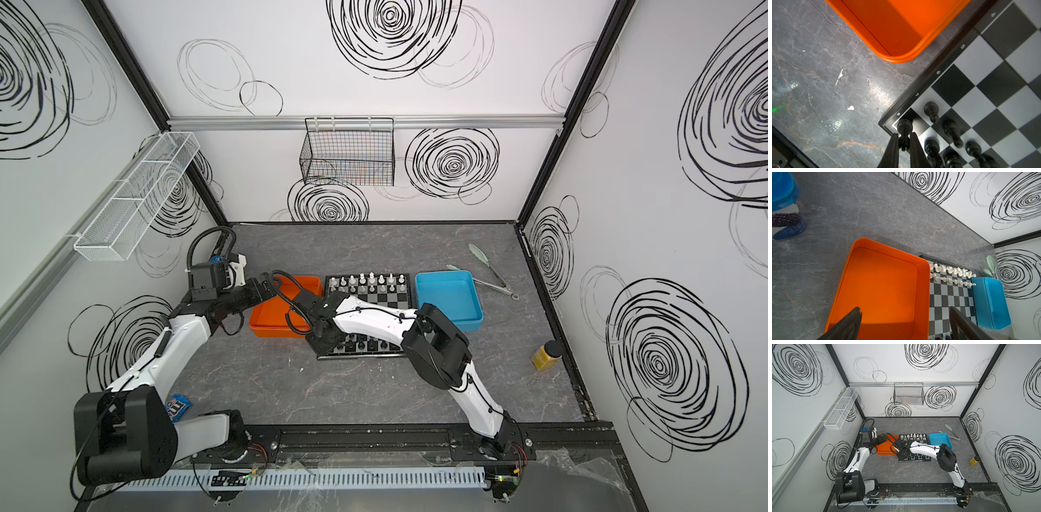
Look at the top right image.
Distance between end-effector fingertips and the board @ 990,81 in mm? 102 mm.
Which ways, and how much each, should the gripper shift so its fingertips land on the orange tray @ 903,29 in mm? Right: 1 mm, then up: 91 mm, then forward: 57 mm.
